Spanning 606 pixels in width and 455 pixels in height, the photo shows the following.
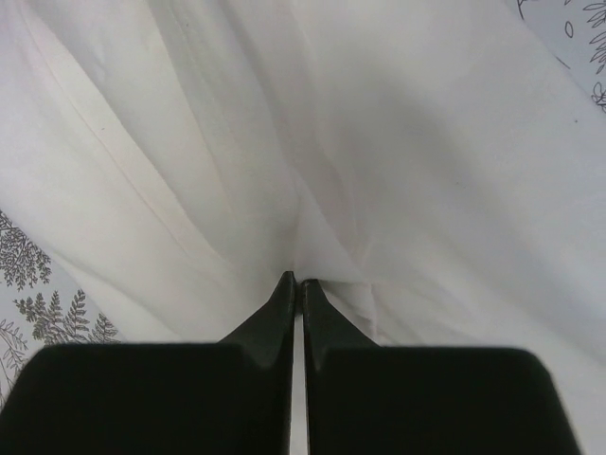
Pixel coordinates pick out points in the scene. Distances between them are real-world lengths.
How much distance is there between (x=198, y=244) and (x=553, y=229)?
0.505 ft

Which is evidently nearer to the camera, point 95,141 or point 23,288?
point 95,141

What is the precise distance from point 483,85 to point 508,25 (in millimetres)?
23

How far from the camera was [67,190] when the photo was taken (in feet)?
0.617

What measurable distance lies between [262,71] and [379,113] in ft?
0.171

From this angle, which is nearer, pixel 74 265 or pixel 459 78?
pixel 459 78

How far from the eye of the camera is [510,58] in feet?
0.469

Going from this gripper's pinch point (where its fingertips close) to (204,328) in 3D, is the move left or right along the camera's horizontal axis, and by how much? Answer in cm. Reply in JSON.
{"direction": "left", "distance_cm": 4.8}

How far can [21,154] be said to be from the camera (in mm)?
192

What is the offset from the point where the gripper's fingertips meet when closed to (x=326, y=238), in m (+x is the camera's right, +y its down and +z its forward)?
(0.011, -0.016, 0.001)

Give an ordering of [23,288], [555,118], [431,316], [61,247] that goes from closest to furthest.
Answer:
[555,118] < [431,316] < [61,247] < [23,288]

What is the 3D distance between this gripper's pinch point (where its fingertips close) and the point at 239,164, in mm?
56

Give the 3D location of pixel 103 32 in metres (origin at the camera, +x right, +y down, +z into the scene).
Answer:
(-0.089, -0.088, 0.163)

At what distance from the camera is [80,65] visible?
6.70 inches

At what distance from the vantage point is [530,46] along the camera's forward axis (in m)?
0.141

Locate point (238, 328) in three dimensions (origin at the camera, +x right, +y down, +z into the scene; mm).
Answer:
(-16, 23, 90)

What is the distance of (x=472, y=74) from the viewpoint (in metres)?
0.147

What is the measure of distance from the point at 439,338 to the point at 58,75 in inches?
8.53

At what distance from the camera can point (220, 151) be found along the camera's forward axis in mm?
162

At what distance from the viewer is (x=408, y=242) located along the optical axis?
163 mm

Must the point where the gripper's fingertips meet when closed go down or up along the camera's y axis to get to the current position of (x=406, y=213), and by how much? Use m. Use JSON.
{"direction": "up", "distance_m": 0.027}

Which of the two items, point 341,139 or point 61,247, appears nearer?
point 341,139

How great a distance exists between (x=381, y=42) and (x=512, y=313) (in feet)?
0.418

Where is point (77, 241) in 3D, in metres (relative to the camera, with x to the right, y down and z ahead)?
(-0.115, 0.005, 0.188)

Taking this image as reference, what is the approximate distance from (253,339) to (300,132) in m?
0.107

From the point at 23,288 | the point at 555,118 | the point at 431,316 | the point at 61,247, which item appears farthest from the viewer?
the point at 23,288

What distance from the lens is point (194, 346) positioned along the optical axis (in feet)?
0.111
